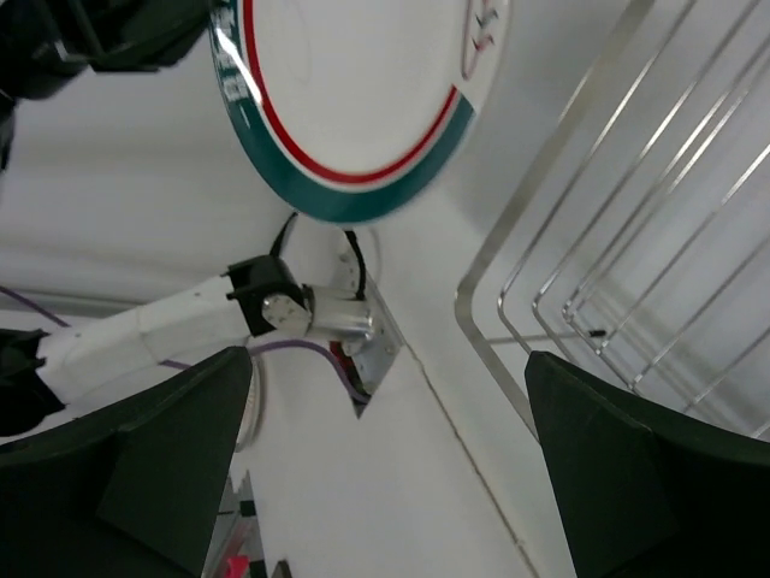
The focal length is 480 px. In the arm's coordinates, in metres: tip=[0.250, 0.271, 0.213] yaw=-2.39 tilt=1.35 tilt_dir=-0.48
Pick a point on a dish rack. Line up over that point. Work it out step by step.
Dish rack: pixel (623, 253)
Spot straight below the gripper: (712, 397)
Error right in the image ≈ -0.035 m
Error up in the image ≈ 0.101 m
Image right, in the arm's axes = (cos(yaw), sin(yaw)) = (cos(-2.39), sin(-2.39)) = (-0.731, -0.683)
Image up, in the arm's axes = (-sin(yaw), cos(yaw)) = (0.683, -0.731)
Move = error right × image right + error up × image up = -0.035 × (-0.731, -0.683) + 0.101 × (0.683, -0.731) = (0.095, -0.050) m
Goal = tip + move = (0.250, 0.271) + (0.095, -0.050) = (0.345, 0.221) m
Length of the move = √(0.095² + (-0.050)²) = 0.107 m
Lined up to begin with (within 0.02 m)? 0.107 ≥ 0.02, so no
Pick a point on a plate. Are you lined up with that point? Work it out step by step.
Plate: pixel (354, 96)
Spot straight below the gripper: (712, 397)
Error right in the image ≈ -0.036 m
Error up in the image ≈ 0.132 m
Image right, in the arm's axes = (cos(yaw), sin(yaw)) = (cos(-2.39), sin(-2.39)) = (-0.731, -0.683)
Image up, in the arm's axes = (-sin(yaw), cos(yaw)) = (0.683, -0.731)
Move = error right × image right + error up × image up = -0.036 × (-0.731, -0.683) + 0.132 × (0.683, -0.731) = (0.116, -0.072) m
Goal = tip + move = (0.250, 0.271) + (0.116, -0.072) = (0.366, 0.199) m
Length of the move = √(0.116² + (-0.072)²) = 0.137 m
Lined up (within 0.02 m)? 0.137 ≥ 0.02, so no
